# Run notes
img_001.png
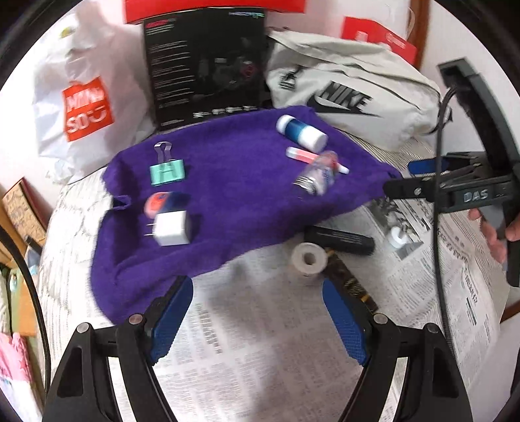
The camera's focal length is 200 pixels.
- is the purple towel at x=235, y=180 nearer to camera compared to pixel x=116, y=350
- no
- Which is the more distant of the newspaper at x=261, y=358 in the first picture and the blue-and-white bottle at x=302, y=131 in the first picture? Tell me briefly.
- The blue-and-white bottle is the more distant one.
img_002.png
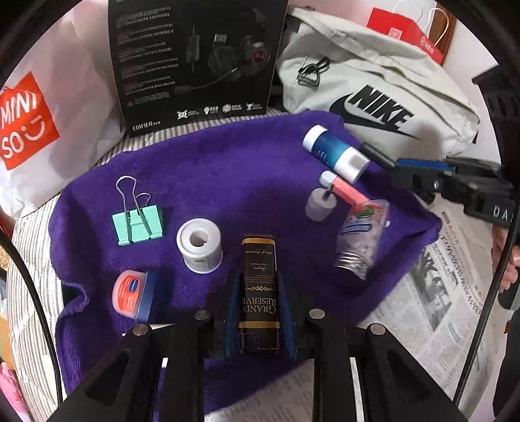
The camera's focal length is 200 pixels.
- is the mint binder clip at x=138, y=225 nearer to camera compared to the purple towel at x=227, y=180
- yes
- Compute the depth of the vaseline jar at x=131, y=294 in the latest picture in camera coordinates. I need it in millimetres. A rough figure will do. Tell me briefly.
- Maybe 103mm.
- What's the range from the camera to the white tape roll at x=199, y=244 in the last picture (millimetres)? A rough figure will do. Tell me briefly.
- I'd estimate 129mm.
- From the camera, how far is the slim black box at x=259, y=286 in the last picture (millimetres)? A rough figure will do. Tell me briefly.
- The camera is 112mm from the slim black box at x=259, y=286 in the last picture.
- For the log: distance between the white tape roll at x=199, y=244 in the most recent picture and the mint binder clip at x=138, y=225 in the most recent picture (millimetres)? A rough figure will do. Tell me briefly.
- That's roughly 60mm.
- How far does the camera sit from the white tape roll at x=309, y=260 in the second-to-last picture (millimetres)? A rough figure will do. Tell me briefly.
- 165mm.
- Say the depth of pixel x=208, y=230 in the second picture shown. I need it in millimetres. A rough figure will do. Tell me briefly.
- 128mm or so.
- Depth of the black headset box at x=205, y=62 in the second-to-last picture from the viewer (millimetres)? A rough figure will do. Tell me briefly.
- About 272mm.
